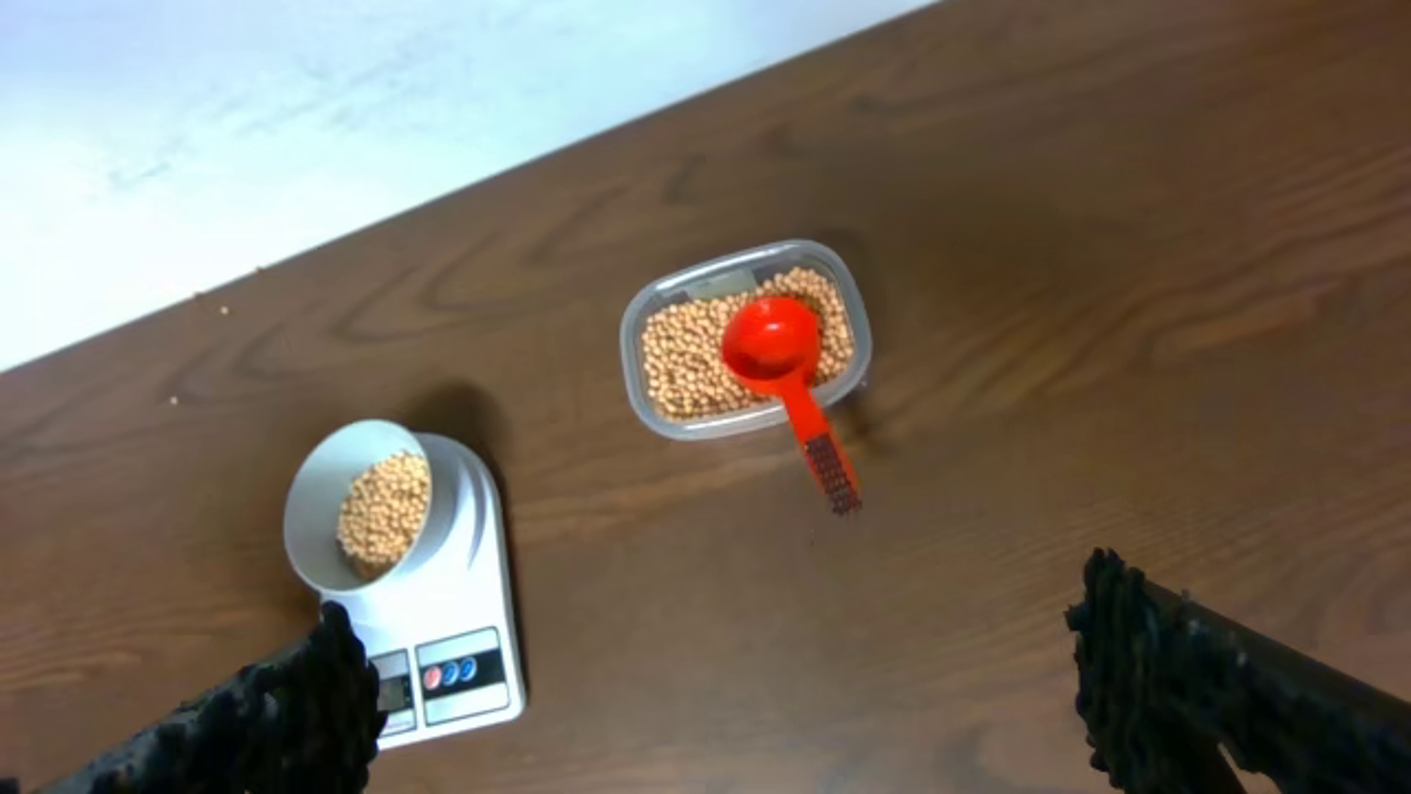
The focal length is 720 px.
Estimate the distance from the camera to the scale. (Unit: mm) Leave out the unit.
513

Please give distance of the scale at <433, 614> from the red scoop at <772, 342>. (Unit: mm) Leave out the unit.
310

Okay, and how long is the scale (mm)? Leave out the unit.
225

